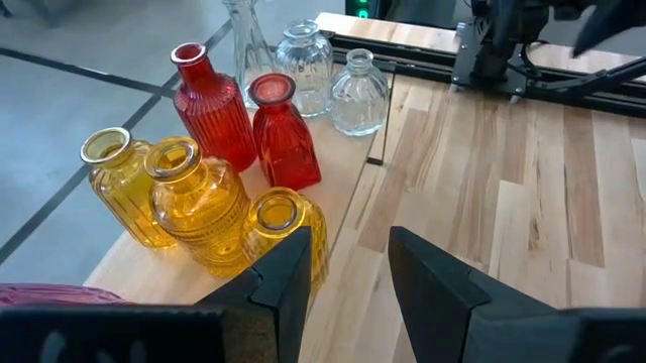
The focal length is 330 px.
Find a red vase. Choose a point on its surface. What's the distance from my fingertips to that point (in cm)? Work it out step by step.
Where the fingertips would meet: pixel (355, 241), depth ≈ 11.0 cm
Red vase: pixel (209, 104), depth ≈ 27.7 cm
Forward = object depth - fingertip depth = 27.7 - 11.0 = 16.7 cm
Right of the fingertips ≈ -10.8 cm
Down from the fingertips ≈ -8.7 cm
Total distance = sqrt(forward^2 + right^2 + down^2) = sqrt(16.7^2 + (-10.8)^2 + (-8.7)^2) = 21.7 cm
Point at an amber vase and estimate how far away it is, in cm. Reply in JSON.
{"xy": [113, 152], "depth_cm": 23.1}
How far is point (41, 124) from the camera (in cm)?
201.7
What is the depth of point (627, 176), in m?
0.484
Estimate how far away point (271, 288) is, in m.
0.064
